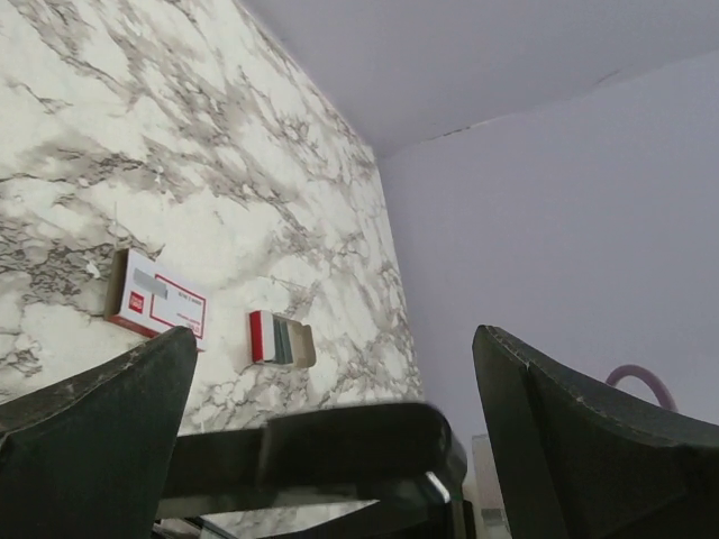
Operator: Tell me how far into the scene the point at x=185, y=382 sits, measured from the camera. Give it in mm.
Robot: 139mm
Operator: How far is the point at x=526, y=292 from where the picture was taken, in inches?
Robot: 31.9in
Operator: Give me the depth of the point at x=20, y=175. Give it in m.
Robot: 0.220m
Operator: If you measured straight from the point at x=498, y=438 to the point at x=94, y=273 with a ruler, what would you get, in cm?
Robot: 21.2cm
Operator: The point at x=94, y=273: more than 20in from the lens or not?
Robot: No
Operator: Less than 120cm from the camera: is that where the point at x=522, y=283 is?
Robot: Yes
